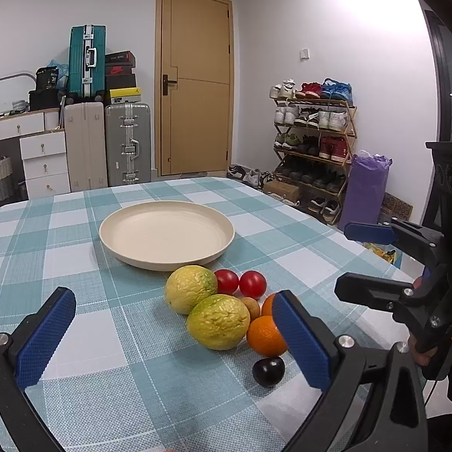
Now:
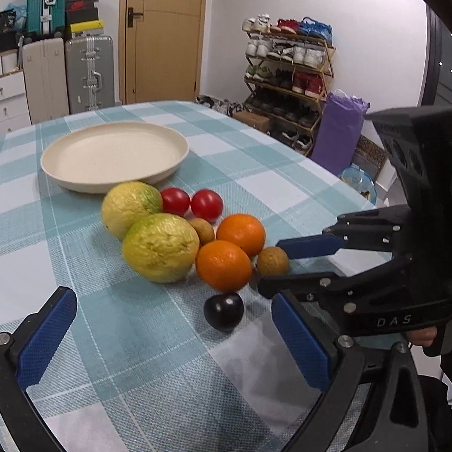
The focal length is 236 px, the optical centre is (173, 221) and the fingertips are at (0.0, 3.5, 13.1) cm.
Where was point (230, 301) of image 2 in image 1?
[274, 363]
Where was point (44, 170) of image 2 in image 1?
[103, 243]
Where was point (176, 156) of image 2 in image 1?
[223, 239]
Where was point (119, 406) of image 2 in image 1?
[179, 447]
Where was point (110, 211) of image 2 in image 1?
[176, 291]
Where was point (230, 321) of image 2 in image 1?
[273, 379]
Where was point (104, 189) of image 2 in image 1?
[162, 267]
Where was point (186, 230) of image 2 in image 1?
[242, 308]
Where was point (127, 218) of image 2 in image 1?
[190, 297]
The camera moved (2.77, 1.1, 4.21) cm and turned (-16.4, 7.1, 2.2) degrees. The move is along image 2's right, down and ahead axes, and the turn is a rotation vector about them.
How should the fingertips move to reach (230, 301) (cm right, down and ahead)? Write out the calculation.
Same point in image 1: (274, 363)
Lens distortion: too large to triangulate
Depth by eye ≈ 15.1 cm
Right of the camera ≈ 3.9 cm
Down from the camera ≈ 5.4 cm
From the fingertips = (right, down, depth) − fingertips = (3.9, 5.4, 15.1) − (0.0, 3.5, 13.1) = (3.9, 1.9, 2.0) cm
Between the fingers? no
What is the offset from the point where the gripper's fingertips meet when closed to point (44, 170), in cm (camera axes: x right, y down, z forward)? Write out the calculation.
Same point in image 1: (103, 243)
Lens distortion: too large to triangulate
Depth by eye ≈ 26.1 cm
Right of the camera ≈ -16.2 cm
Down from the camera ≈ -6.4 cm
From the fingertips = (right, down, depth) − fingertips = (-16.2, -6.4, 26.1) − (0.0, 3.5, 13.1) = (-16.2, -9.9, 13.0) cm
Between the fingers? no
